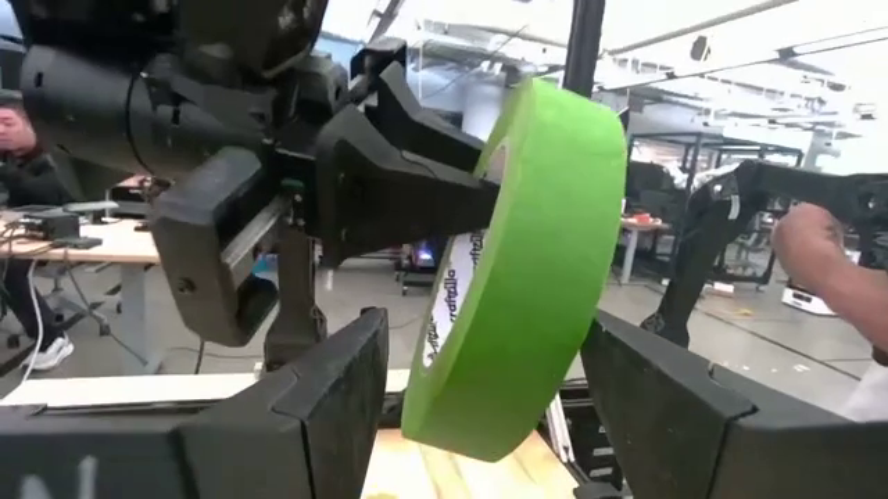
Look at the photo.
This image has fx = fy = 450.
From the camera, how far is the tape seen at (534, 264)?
9.2 centimeters
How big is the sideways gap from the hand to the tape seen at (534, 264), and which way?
right: 0.8 centimeters
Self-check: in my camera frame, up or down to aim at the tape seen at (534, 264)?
up
